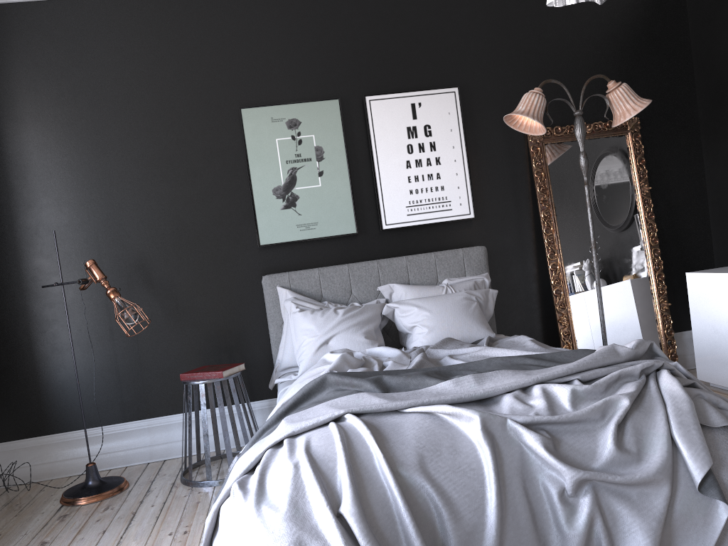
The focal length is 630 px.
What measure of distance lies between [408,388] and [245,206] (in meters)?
2.54

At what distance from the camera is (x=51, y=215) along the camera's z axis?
15.4 feet

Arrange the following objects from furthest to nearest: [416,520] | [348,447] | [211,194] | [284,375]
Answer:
[211,194] > [284,375] > [348,447] > [416,520]

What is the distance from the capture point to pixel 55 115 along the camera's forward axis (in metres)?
4.68

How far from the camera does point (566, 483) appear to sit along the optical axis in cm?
231

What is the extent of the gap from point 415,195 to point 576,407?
280 centimetres

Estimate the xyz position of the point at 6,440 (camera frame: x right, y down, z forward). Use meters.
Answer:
(-2.66, 1.15, 4.69)

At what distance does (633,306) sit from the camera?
521 centimetres

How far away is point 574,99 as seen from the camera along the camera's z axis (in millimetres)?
5252

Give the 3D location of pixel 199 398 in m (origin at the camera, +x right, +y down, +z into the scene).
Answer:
(-1.28, 0.87, 4.89)

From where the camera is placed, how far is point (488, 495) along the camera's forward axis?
2284 mm

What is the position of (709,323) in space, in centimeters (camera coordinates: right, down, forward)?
(256, 28, 466)

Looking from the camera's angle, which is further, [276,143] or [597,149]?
[597,149]

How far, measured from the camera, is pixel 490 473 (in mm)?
2312

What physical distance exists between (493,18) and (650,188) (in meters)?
1.91

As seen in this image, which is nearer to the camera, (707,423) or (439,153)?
(707,423)

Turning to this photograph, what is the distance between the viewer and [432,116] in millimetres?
5032

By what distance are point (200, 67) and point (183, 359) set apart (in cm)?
224

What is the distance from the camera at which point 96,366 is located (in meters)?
4.77

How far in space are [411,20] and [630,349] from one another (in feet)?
11.0

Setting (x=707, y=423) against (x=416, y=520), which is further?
(x=707, y=423)

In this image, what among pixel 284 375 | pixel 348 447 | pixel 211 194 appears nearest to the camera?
pixel 348 447

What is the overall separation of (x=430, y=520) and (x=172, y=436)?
312cm
